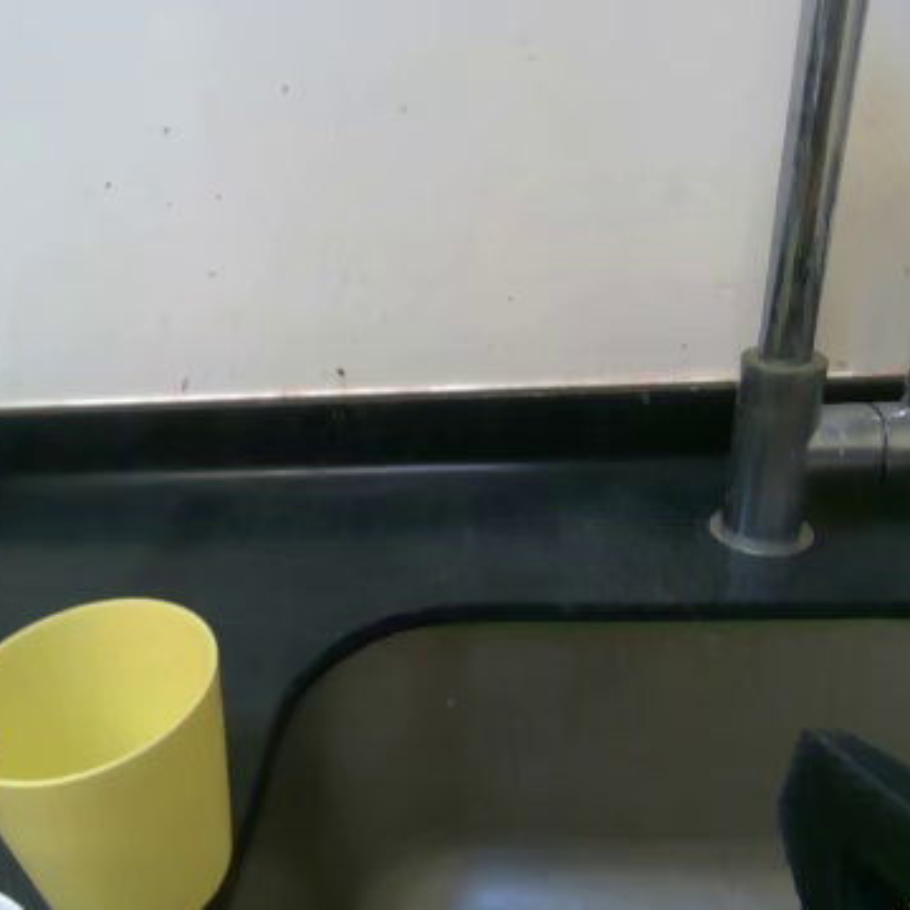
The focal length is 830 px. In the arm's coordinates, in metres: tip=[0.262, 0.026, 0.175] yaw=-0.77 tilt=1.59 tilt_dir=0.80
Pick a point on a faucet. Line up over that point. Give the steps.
Faucet: at (812, 254)
Where the gripper would land: below the image
Gap right in the image ≈ 0.172 m
Gap up in the image ≈ 0.277 m
Image right, in the arm's axes = (cos(yaw), sin(yaw)) = (cos(-0.77), sin(-0.77)) = (0.718, -0.696)
Image up, in the arm's axes = (-sin(yaw), cos(yaw)) = (0.696, 0.718)
Move = gap right × image right + gap up × image up = 0.172 × (0.718, -0.696) + 0.277 × (0.696, 0.718) = (0.316, 0.079) m
New position = tip + move = (0.262, 0.026) + (0.316, 0.079) = (0.578, 0.105) m
Distance to move = √(0.316² + 0.079²) = 0.326 m
Already lined up (within 0.02 m)? 0.326 ≥ 0.02, so no
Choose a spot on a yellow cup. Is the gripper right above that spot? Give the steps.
Yellow cup: at (97, 734)
Where the gripper would land: below the image
Gap right in the image ≈ -0.111 m
Gap up in the image ≈ 0.121 m
Image right, in the arm's axes = (cos(yaw), sin(yaw)) = (cos(-0.77), sin(-0.77)) = (0.718, -0.696)
Image up, in the arm's axes = (-sin(yaw), cos(yaw)) = (0.696, 0.718)
Move = gap right × image right + gap up × image up = -0.111 × (0.718, -0.696) + 0.121 × (0.696, 0.718) = (0.005, 0.164) m
New position = tip + move = (0.262, 0.026) + (0.005, 0.164) = (0.267, 0.190) m
Distance to move = √(0.005² + 0.164²) = 0.164 m
Lined up (within 0.02 m)? 0.164 ≥ 0.02, so no
